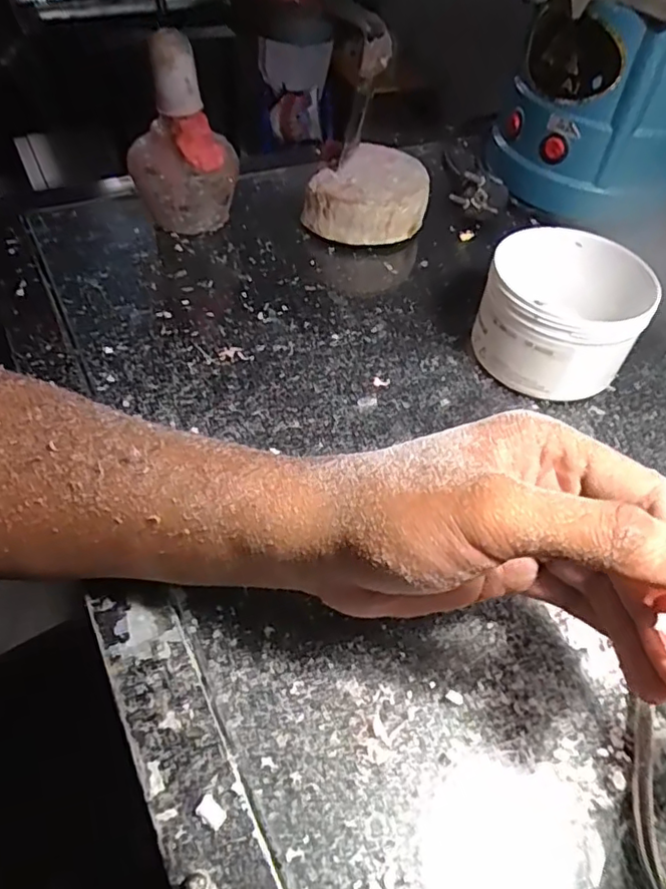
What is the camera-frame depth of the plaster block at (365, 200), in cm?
45.6
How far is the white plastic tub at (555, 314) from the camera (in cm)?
36.5
